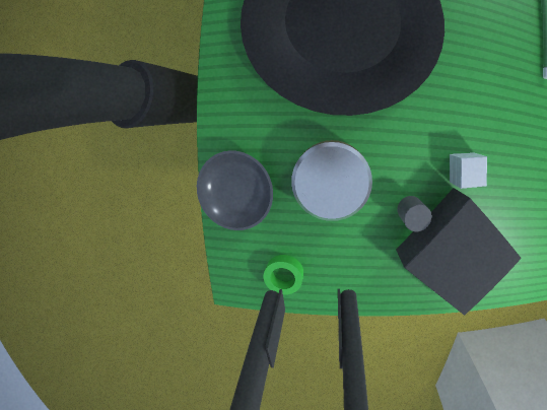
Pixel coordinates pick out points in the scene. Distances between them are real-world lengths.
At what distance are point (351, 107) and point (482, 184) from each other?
17.1cm

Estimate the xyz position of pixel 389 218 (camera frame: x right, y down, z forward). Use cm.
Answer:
(13.8, 1.7, 31.9)

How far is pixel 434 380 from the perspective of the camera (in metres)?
1.149

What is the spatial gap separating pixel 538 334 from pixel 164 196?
1.847 metres

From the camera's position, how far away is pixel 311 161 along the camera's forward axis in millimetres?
284

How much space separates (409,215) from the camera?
277mm

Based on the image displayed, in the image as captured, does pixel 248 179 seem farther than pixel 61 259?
No

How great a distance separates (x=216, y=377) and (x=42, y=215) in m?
1.380

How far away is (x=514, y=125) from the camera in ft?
0.820

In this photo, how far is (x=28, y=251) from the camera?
1486mm

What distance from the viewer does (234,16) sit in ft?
0.935

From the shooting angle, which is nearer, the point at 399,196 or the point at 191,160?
the point at 399,196

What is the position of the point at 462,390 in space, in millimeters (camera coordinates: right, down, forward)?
(788, 850, 869)

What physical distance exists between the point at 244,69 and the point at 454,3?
0.267 m

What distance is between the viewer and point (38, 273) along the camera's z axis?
60.20 inches

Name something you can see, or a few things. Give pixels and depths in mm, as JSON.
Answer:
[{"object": "bowl", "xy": [234, 190], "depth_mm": 343}, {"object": "cylinder", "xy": [414, 213], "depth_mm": 275}, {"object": "box", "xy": [459, 253], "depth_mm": 266}, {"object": "can", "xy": [332, 181], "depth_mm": 285}, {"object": "block", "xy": [468, 169], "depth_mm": 251}, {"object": "pen", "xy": [545, 33], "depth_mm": 192}]

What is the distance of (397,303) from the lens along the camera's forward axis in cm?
35.2

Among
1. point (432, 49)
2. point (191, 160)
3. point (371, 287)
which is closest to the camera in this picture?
point (432, 49)
